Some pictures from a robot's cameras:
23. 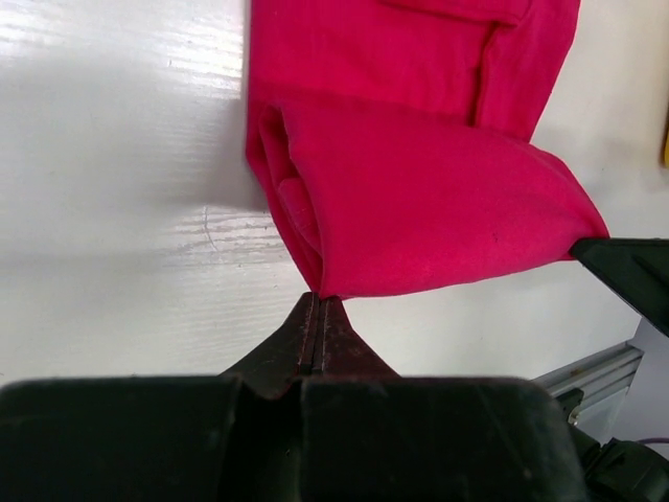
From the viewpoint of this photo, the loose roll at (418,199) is 0.180 m away.
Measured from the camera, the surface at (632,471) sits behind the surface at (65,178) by 0.255 m.
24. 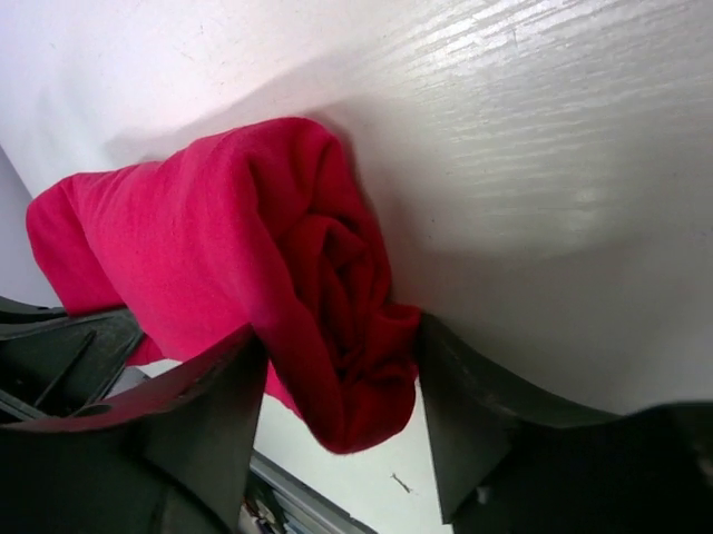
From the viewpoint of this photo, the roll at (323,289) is 0.125 m away.
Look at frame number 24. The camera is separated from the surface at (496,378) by 0.089 m.
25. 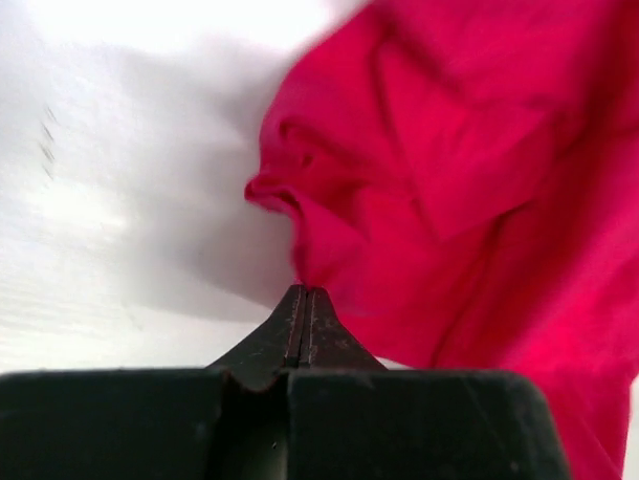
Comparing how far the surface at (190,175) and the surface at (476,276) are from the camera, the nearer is the surface at (190,175).
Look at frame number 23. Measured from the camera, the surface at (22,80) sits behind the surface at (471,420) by 0.108 m.
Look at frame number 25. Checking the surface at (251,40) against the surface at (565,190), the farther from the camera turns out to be the surface at (565,190).
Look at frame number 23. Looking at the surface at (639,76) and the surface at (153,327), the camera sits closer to the surface at (153,327).
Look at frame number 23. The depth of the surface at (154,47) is 0.157 m.
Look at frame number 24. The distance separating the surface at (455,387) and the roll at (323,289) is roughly 0.048 m.
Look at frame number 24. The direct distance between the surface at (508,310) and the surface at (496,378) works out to 0.031 m.
